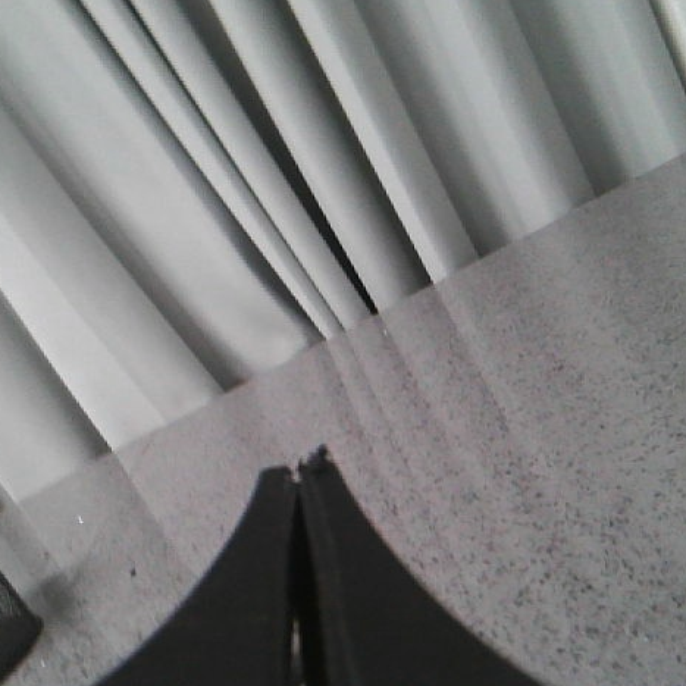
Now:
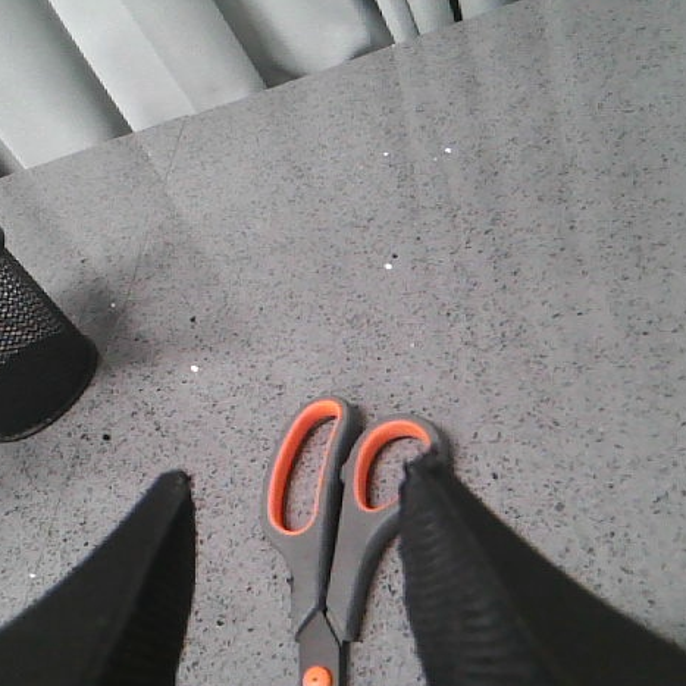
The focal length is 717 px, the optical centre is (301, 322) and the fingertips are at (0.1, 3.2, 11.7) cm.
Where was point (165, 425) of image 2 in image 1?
[90, 668]
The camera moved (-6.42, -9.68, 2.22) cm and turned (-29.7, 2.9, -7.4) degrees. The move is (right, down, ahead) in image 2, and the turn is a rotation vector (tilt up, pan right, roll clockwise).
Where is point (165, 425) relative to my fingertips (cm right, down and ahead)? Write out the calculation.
Same point in image 1: (90, 668)
Lens distortion: small
Without the rotation = (90, 668) rotated by (29.7, -2.9, 7.4) degrees = (54, 246)
Disparity in y = 246 - 425 = -179 px
Pixels from centre = 246 - 322 = -76 px
Depth = (focal length × move down - pixels from centre × move ahead) / disparity = (717 × (-9.68) - (-76) × 2.22) / (-179) = (-6940.56 - (-168.72)) / (-179) = -6771.84 / (-179) = 37.8 cm
Right of the camera = (x - centre x) × depth / focal length = (165 - 301) × 37.8 / 717 = -7.2 cm
Down from the camera = (y - centre y) × depth / focal length = (425 - 322) × 37.8 / 717 = 5.4 cm
From the fingertips = (right, down, depth) - fingertips = (-7.2, 5.4, 37.8) - (0.1, 3.2, 11.7) = (-7.3, 2.2, 26.1) cm
Between the fingers? no
